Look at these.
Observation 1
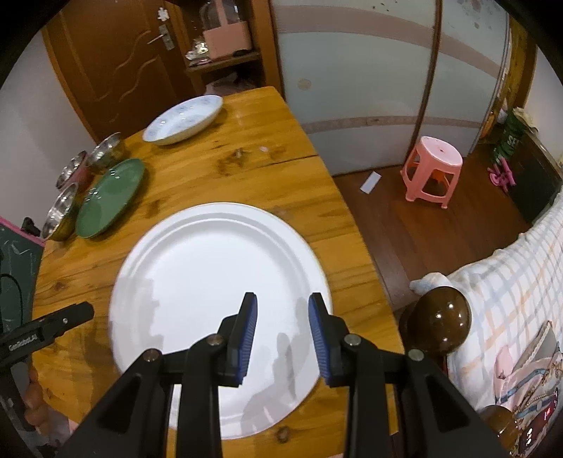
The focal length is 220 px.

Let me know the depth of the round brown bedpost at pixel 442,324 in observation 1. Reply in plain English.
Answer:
The distance from the camera to the round brown bedpost at pixel 442,324 in observation 1 is 235 millimeters.
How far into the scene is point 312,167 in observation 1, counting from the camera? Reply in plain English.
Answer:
In camera coordinates, point 312,167 in observation 1 has a depth of 259 millimeters.
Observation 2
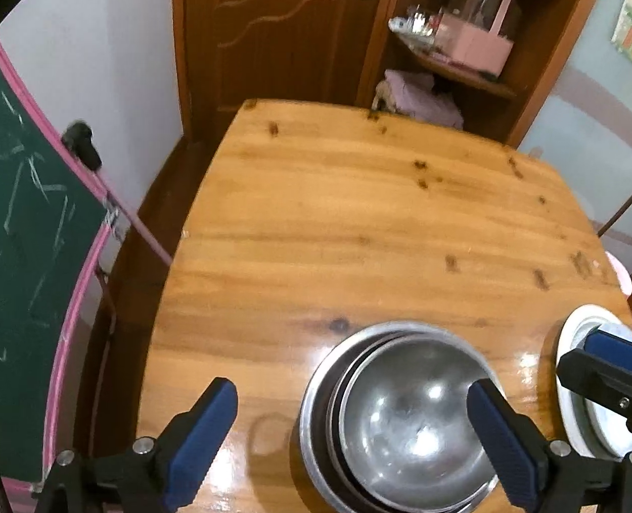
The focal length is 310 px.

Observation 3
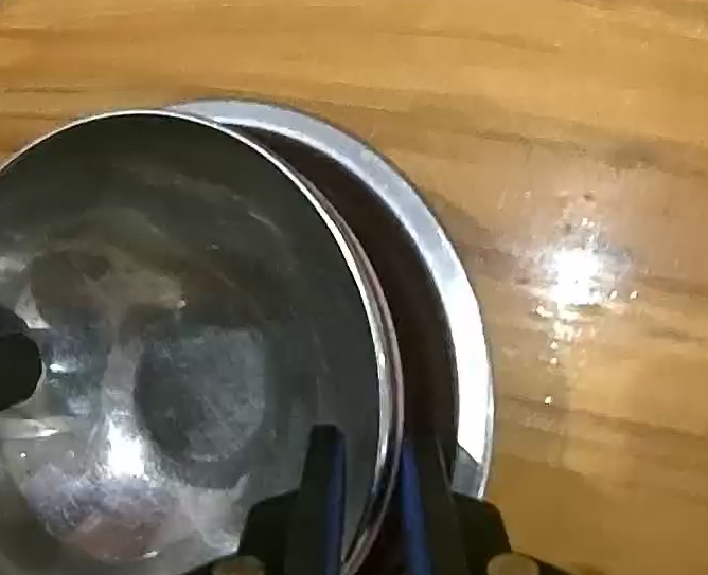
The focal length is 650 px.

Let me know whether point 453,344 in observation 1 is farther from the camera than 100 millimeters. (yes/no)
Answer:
Yes
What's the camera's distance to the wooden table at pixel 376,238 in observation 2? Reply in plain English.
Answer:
The camera is separated from the wooden table at pixel 376,238 in observation 2 by 330 millimeters.
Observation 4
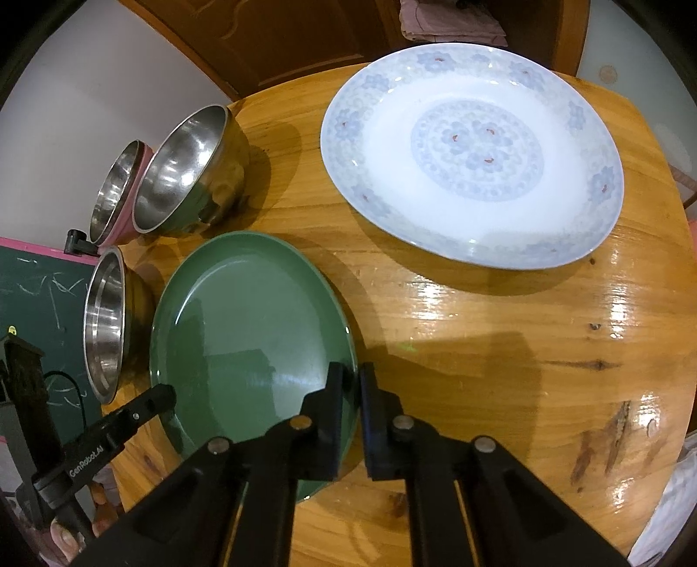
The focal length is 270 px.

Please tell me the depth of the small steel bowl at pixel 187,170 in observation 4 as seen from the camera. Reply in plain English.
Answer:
The small steel bowl at pixel 187,170 in observation 4 lies at roughly 171 millimeters from the camera.
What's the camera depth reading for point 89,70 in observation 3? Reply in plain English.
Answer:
The distance from the camera to point 89,70 in observation 3 comes out to 244 millimeters.
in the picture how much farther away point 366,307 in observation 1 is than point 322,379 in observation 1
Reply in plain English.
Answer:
Taking point 322,379 in observation 1 as the reference, point 366,307 in observation 1 is farther away by 25 millimeters.
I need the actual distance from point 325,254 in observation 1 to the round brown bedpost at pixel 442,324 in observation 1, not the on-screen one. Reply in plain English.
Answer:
The distance from point 325,254 in observation 1 to the round brown bedpost at pixel 442,324 in observation 1 is 225 millimeters.
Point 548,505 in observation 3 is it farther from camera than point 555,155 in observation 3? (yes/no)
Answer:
No
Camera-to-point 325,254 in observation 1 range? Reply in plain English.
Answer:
Point 325,254 in observation 1 sits 201 millimeters from the camera.
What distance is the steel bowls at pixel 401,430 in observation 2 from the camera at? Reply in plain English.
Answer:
In camera coordinates, the steel bowls at pixel 401,430 in observation 2 has a depth of 157 millimeters.
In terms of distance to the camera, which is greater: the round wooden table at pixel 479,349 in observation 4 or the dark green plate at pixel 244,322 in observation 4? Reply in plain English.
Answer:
From the camera's viewpoint, the farther of the round wooden table at pixel 479,349 in observation 4 and the dark green plate at pixel 244,322 in observation 4 is the dark green plate.
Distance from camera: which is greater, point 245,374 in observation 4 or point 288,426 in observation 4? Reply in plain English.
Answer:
Out of point 245,374 in observation 4 and point 288,426 in observation 4, the one further from the camera is point 245,374 in observation 4.
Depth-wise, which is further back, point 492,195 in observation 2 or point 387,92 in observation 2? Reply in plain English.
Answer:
Between point 492,195 in observation 2 and point 387,92 in observation 2, the greater distance from the camera belongs to point 387,92 in observation 2.
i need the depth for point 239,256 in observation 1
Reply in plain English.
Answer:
The camera sees point 239,256 in observation 1 at a depth of 206 millimeters.
